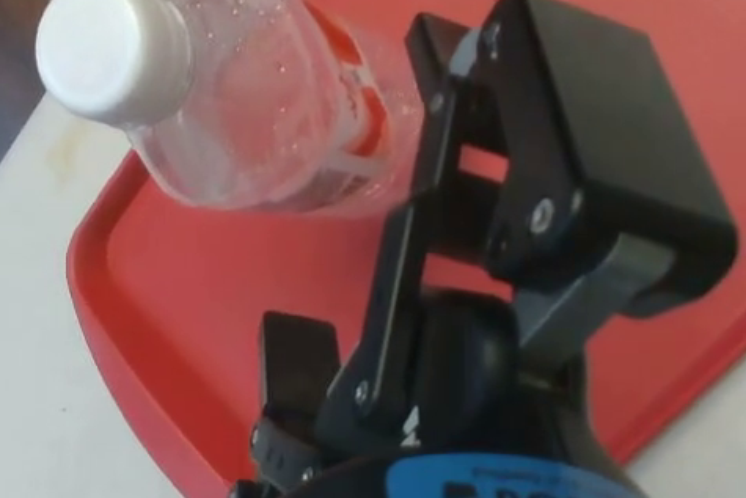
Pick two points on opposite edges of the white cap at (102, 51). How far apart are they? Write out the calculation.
Physical span ≈ 3.6 cm
Edge pixels: (36, 51), (190, 51)
Apparent span = 190 - 36 = 154 px
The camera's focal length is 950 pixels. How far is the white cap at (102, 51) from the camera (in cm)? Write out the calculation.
Distance = focal length · physical span / apparent span = 950 · 3.6 / 154 = 22.2 cm
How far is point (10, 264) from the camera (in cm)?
53.6
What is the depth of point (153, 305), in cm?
49.1
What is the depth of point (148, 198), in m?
0.487
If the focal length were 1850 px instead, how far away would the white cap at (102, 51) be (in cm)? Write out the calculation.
Distance = focal length · physical span / apparent span = 1850 · 3.6 / 154 = 43.2 cm
